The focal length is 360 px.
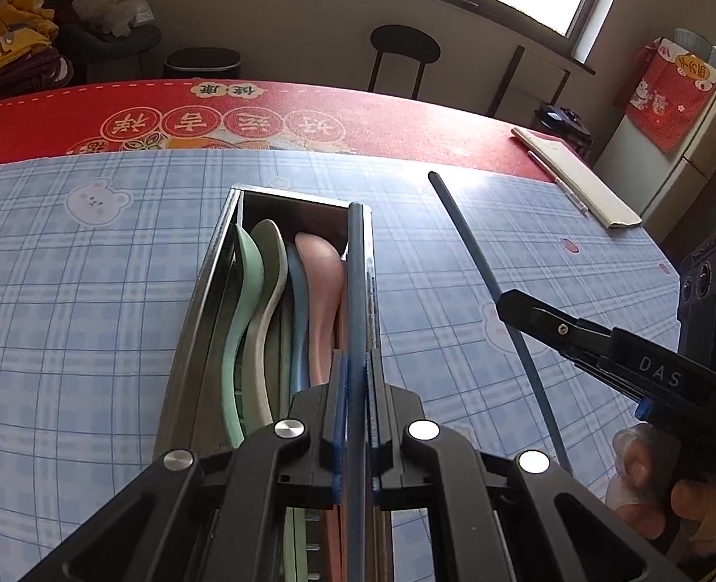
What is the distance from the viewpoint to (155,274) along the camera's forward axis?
211 mm

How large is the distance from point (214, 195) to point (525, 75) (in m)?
1.560

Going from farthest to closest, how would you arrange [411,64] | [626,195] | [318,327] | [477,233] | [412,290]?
[626,195] > [411,64] > [477,233] > [412,290] > [318,327]

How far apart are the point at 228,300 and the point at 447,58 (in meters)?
1.355

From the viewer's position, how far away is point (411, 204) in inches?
13.15

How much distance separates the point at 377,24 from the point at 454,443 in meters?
1.290

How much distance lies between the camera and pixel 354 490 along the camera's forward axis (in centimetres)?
10.8

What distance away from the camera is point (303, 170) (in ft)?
1.061

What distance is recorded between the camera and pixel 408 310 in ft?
0.822

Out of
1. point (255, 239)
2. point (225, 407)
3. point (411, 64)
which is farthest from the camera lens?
point (411, 64)

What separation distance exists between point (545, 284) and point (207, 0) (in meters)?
1.159

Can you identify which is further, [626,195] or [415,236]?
[626,195]

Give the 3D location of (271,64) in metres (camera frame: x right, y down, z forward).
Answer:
(-0.286, -0.741, 0.998)

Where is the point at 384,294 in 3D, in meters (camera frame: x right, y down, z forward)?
(0.019, 0.003, 0.254)

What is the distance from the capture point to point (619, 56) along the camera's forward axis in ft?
3.904

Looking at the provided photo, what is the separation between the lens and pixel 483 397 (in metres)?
0.220

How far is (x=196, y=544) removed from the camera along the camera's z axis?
55 mm

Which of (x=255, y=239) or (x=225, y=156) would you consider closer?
(x=255, y=239)

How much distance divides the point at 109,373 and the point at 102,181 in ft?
0.606

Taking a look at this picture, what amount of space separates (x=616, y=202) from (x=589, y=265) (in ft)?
0.933

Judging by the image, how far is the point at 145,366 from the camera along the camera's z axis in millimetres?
173

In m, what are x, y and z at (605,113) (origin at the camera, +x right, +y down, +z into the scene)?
(1.390, -0.955, 1.480)

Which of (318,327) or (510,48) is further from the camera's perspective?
(510,48)
